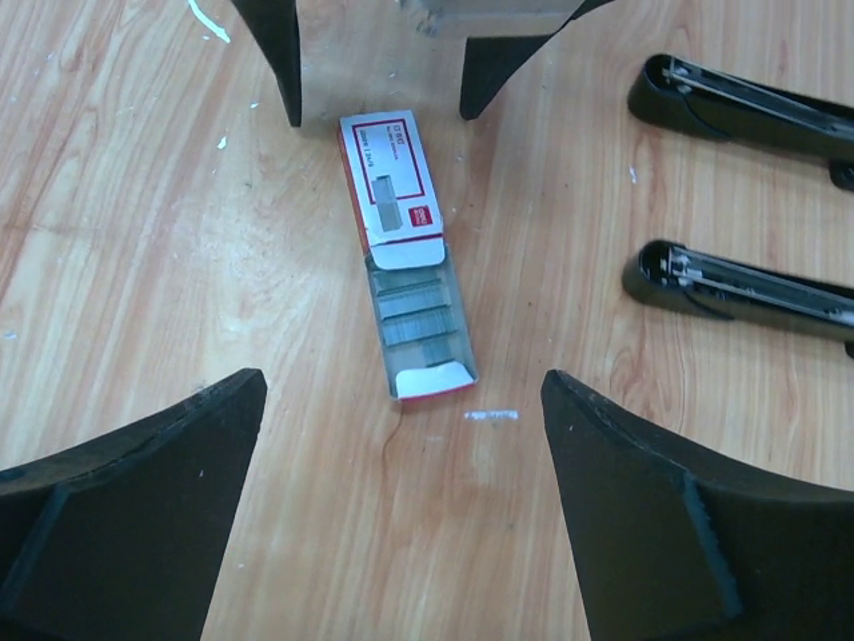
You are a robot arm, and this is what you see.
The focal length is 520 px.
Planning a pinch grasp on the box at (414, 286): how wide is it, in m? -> approx. 0.039 m
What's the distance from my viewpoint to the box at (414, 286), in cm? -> approx. 25.0 cm
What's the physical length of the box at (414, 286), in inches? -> approx. 5.5 in
